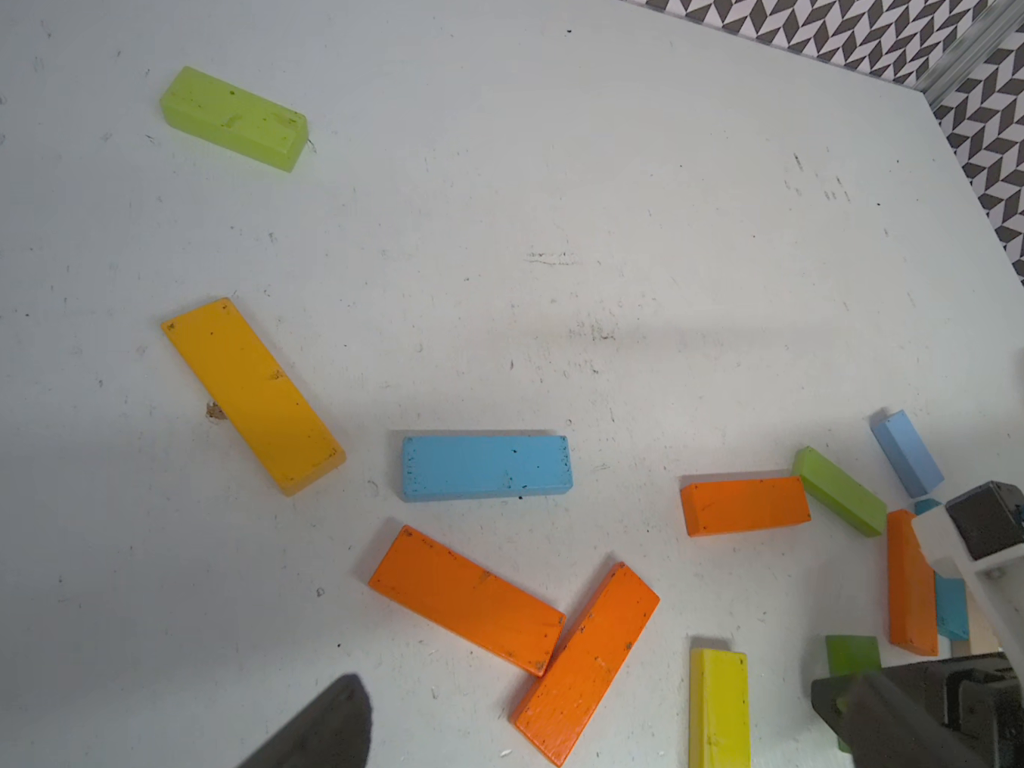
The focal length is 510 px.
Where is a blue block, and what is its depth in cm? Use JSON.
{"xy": [454, 467], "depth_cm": 25.8}
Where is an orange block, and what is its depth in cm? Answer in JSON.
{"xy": [423, 574], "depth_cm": 23.5}
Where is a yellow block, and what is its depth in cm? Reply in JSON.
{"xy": [282, 430], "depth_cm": 23.5}
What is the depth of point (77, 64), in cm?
27.3
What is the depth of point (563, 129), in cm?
40.3
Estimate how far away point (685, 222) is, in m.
0.42
